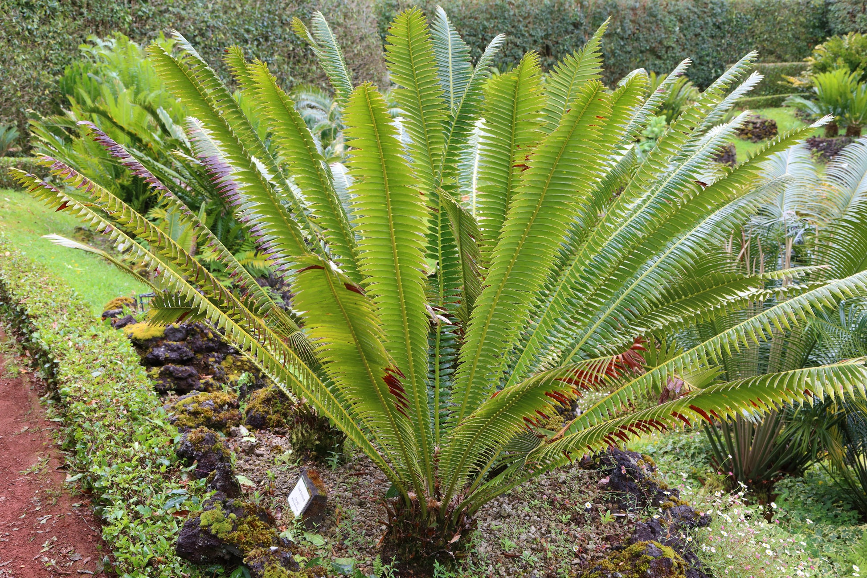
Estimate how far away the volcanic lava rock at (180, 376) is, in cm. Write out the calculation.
Opposite edges: (155, 378), (199, 379)
Real size ~ 30.4 cm
Size in pixels = sqrt((199 - 155)**2 + (379 - 378)**2) = 44 px
Focal length ~ 570 px
Distance = focal length * real size / size in pixels = 570 * 30.4 / 44 = 393.8 cm
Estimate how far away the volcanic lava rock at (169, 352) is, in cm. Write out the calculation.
Opposite edges: (145, 357), (194, 353)
Real size ~ 35.6 cm
Size in pixels = sqrt((194 - 145)**2 + (357 - 353)**2) = 49 px
Distance = focal length * real size / size in pixels = 570 * 35.6 / 49 = 414.1 cm
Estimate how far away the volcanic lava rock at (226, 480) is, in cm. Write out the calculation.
Opposite edges: (226, 462), (226, 498)
Real size ~ 17.4 cm
Size in pixels = 498 - 462 = 36 px
Distance = focal length * real size / size in pixels = 570 * 17.4 / 36 = 275.5 cm
